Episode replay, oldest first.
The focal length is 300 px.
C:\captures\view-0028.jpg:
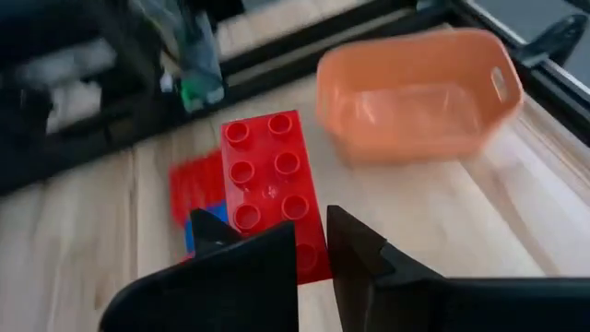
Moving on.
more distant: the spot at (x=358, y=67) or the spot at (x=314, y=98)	the spot at (x=314, y=98)
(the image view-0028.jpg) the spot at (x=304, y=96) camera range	14in
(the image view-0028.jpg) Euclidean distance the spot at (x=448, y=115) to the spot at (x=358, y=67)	4in
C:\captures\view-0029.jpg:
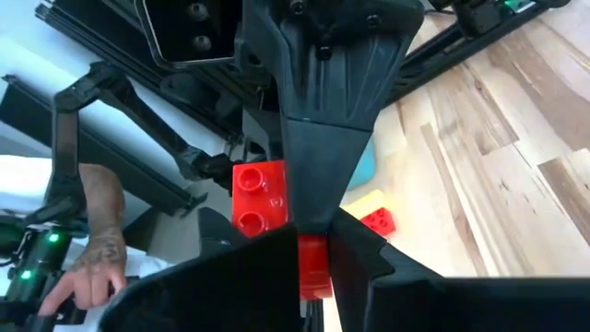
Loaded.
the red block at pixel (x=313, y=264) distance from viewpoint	4in
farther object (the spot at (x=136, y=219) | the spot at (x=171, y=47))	the spot at (x=136, y=219)
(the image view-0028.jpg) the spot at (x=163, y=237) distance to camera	12in
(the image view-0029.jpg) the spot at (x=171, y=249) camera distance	117in
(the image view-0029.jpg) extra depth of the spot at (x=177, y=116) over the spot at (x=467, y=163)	101in
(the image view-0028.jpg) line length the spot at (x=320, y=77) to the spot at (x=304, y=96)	3in
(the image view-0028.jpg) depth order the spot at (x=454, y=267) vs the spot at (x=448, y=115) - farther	the spot at (x=448, y=115)
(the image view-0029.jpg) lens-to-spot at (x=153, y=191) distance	123in
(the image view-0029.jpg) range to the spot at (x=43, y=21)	86in
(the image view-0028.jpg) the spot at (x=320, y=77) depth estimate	11in
